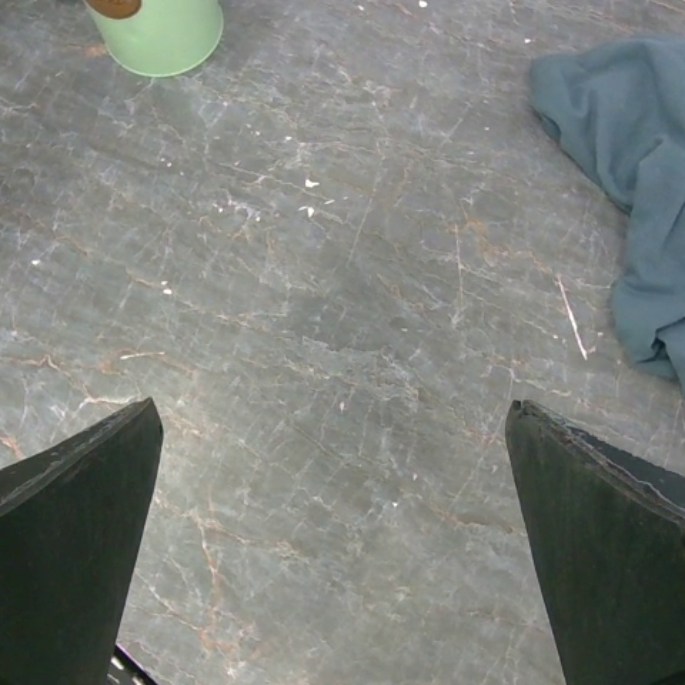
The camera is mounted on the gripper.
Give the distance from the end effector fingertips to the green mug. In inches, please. 17.7 inches
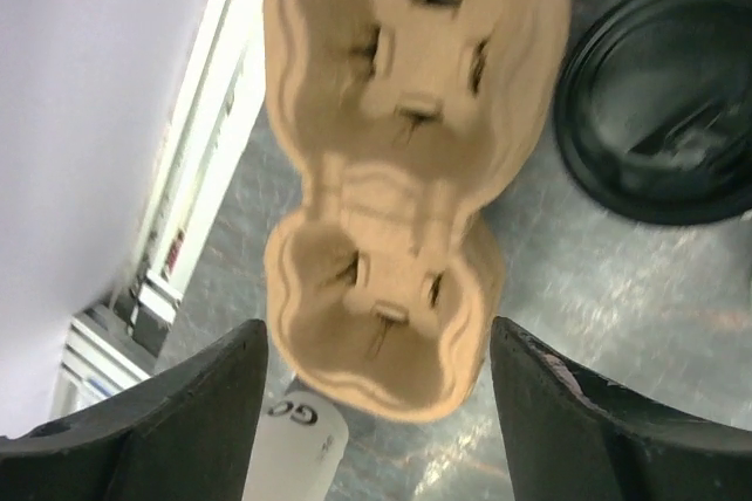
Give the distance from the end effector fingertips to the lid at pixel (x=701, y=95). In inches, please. 6.2 inches
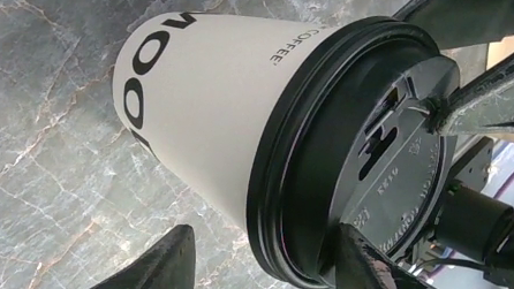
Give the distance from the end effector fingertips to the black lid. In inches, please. 1.5 inches
